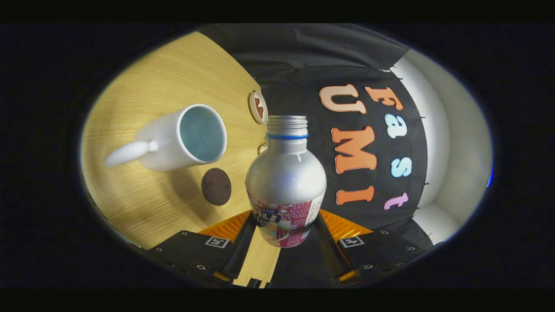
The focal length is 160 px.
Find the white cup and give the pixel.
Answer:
(180, 138)

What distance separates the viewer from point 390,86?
2.124 ft

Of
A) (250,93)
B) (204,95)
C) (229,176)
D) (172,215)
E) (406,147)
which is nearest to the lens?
(172,215)

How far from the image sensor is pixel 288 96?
765mm

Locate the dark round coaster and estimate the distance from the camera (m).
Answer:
[216, 186], 0.294 m

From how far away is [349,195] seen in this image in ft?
2.580

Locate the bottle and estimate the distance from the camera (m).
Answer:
(286, 180), 0.095 m

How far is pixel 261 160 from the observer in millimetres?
103

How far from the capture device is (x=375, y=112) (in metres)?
0.703

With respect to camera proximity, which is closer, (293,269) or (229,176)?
(229,176)

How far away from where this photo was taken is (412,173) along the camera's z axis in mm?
725

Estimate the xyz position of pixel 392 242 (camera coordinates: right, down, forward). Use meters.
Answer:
(0.063, 0.054, 0.067)

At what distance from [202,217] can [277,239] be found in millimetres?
179

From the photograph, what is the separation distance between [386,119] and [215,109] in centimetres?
85.3

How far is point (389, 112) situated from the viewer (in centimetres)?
68.9

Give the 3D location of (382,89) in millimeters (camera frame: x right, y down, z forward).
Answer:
(566, -620, 663)

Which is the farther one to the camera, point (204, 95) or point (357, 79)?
point (357, 79)

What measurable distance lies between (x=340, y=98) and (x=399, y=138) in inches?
17.54

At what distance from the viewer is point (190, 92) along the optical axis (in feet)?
0.631

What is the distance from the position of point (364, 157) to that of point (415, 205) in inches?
23.44
